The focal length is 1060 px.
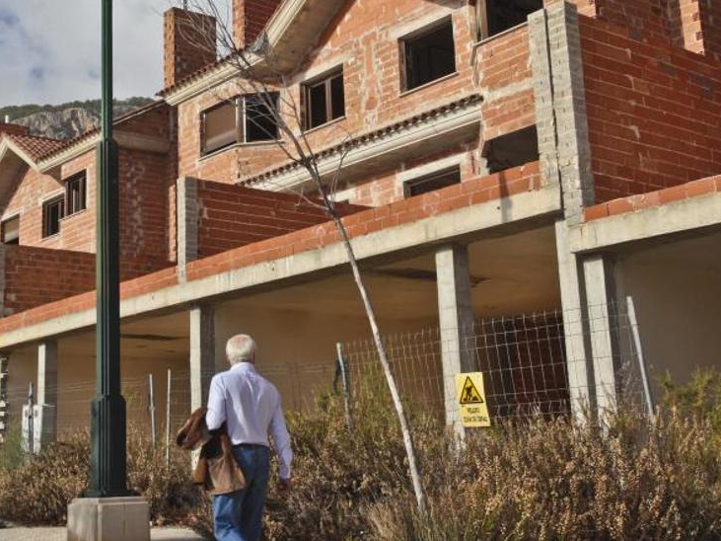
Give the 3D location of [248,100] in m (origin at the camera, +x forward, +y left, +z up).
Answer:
(22.33, 2.37, 3.59)

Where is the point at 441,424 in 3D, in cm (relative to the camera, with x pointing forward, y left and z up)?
(1144, -85, -163)

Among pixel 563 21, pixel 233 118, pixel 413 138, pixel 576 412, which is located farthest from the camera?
pixel 233 118

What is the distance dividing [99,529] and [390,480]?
8.32ft

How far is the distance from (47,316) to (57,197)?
1034cm

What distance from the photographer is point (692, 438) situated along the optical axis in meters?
8.59

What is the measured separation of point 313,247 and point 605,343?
3987 millimetres

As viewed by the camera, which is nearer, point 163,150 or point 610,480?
point 610,480

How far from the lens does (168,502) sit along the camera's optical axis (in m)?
12.5

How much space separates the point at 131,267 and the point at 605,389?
12.0 metres

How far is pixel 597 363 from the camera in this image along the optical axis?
1030cm

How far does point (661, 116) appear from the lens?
39.8 feet

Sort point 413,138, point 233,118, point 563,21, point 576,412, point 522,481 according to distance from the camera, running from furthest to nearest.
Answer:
point 233,118
point 413,138
point 563,21
point 576,412
point 522,481

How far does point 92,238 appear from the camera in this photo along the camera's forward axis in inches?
975

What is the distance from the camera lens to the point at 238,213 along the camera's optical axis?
15694 millimetres

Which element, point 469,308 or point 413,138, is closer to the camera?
point 469,308

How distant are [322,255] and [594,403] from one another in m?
4.56

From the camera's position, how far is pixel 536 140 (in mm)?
16869

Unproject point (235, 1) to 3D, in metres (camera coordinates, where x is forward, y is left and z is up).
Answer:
(24.82, 2.94, 6.32)

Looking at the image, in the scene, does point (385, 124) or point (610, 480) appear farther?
point (385, 124)

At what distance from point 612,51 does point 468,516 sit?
6.17 m

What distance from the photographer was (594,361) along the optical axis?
10365mm

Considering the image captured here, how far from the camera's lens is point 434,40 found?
20.2 m
